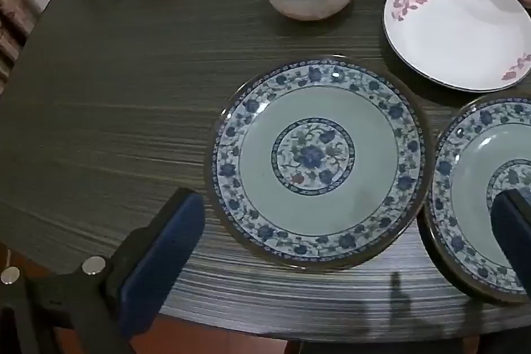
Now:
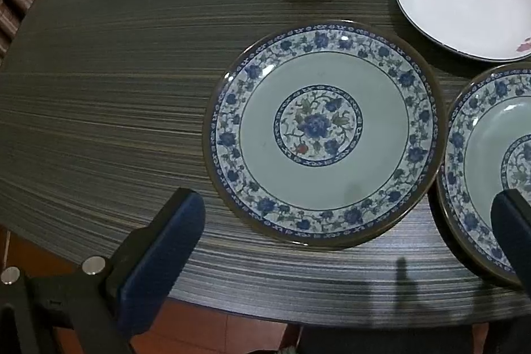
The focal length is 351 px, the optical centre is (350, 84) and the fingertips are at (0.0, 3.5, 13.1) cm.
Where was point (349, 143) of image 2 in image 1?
[342, 172]
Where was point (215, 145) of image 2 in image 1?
[217, 176]
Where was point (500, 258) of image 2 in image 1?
[485, 277]
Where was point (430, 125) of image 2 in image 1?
[418, 154]
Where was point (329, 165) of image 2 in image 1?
[324, 193]
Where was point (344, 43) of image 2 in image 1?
[336, 78]
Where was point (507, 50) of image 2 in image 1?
[492, 79]
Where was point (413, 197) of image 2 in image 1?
[403, 222]
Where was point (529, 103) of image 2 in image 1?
[513, 130]
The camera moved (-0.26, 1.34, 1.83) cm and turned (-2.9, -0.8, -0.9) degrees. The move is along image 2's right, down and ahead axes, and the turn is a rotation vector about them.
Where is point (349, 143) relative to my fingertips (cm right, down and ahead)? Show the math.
In image 1: (342, 172)
Lens distortion: too large to triangulate
Depth ≈ 27.3 cm
Right of the camera = (x - centre x) · depth / focal length = (349 - 350) · 27.3 / 351 = -0.1 cm
Down from the camera = (y - centre y) · depth / focal length = (143 - 84) · 27.3 / 351 = 4.6 cm
Offset = (right, down, depth) - fingertips = (-0.1, 4.6, 27.3) - (0.0, 3.5, 13.1) = (-0.1, 1.1, 14.2) cm
Is that point where the fingertips would close? no
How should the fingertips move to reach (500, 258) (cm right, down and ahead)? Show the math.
In image 1: (485, 277)
Lens distortion: large, but it mostly cancels out here
Corrected for the turn = (485, 277) rotated by (2.9, 0.8, 0.9) degrees = (484, 257)
Shift in x = 484 - 500 = -16 px
Pixels from centre = 484 - 350 = 134 px
Depth = (focal length · move right - pixels from centre · move ahead) / shift = (351 · (-0.26) - 134 · 1.83) / (-16) = (-91.26 - 245.22) / (-16) = -336.48 / (-16) = 21.0 cm
Right of the camera ≈ 10.6 cm
Down from the camera ≈ 12.3 cm
Offset = (right, down, depth) - fingertips = (10.6, 12.3, 21.0) - (0.0, 3.5, 13.1) = (10.6, 8.8, 7.9) cm
Is that point where the fingertips would close? no
